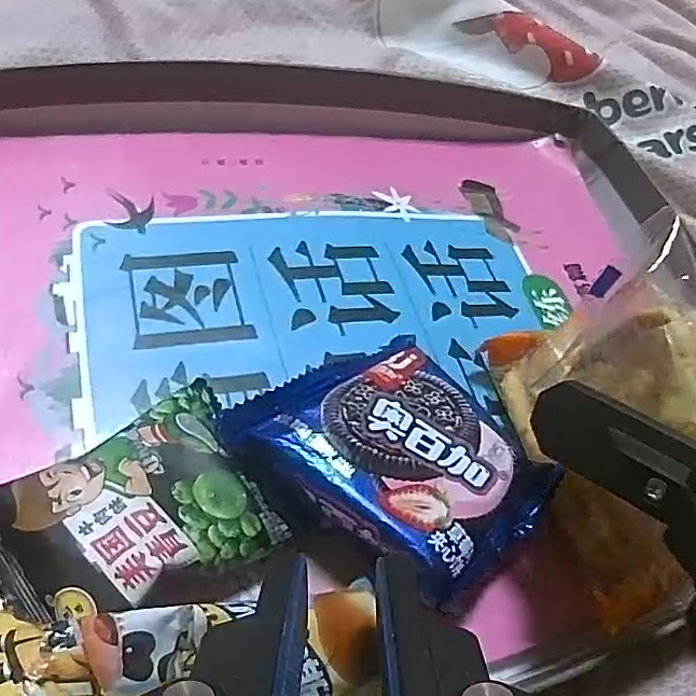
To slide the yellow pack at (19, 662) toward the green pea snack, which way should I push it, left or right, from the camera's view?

right

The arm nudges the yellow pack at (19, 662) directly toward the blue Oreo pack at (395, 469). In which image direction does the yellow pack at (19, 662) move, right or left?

right

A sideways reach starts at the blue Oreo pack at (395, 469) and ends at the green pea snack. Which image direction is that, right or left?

left

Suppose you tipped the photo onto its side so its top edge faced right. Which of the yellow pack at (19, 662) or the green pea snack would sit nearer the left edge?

the yellow pack

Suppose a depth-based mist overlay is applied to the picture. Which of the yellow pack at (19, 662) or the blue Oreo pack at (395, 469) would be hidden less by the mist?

the yellow pack

